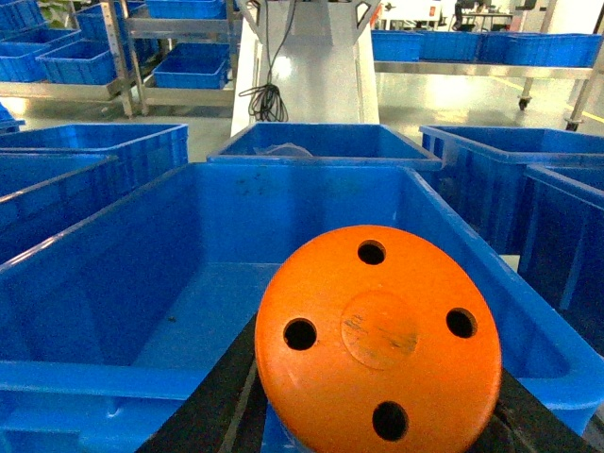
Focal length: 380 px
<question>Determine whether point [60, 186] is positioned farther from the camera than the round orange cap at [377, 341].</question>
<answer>yes</answer>
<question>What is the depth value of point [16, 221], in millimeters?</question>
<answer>373 millimeters</answer>
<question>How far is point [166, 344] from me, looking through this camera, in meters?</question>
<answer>0.411 meters</answer>
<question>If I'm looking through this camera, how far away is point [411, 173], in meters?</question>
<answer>0.502 meters</answer>
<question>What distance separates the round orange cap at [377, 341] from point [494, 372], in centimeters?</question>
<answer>2.1 centimeters</answer>
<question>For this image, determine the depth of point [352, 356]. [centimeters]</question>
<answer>6.3 centimeters</answer>
